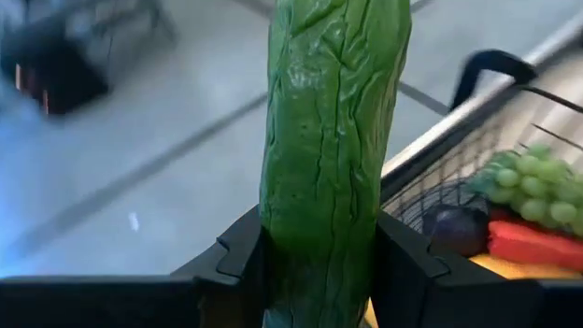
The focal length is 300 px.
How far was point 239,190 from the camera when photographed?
1514 millimetres

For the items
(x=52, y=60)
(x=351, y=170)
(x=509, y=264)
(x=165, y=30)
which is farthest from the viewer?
(x=165, y=30)

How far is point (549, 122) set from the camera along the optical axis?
1.348ft

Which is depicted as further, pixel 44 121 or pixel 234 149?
pixel 44 121

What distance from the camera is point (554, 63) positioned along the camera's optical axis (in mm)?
467

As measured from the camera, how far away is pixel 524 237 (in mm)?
260

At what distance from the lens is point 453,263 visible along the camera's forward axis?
0.07 meters

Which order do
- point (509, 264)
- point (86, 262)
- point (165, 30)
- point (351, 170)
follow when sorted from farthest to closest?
1. point (165, 30)
2. point (86, 262)
3. point (509, 264)
4. point (351, 170)

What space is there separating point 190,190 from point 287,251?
159.2 centimetres

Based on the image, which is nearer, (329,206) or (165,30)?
(329,206)

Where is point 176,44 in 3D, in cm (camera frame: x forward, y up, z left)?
(255.7, 101.4, 97.9)

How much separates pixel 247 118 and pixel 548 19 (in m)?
1.95

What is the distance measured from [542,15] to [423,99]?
1056 mm

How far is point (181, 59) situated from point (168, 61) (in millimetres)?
113

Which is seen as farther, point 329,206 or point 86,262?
point 86,262

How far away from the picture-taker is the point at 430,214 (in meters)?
0.33

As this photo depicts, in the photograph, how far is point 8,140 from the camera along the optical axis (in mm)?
2189

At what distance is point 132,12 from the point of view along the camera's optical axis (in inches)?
93.02

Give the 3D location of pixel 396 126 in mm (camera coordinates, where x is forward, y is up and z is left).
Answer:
(1561, 193, -542)

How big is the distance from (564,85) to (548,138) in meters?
0.12

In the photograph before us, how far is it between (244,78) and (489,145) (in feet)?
6.09

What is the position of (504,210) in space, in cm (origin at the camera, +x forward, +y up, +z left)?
(29.0, -4.5, -20.7)

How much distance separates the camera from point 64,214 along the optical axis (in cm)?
164.5
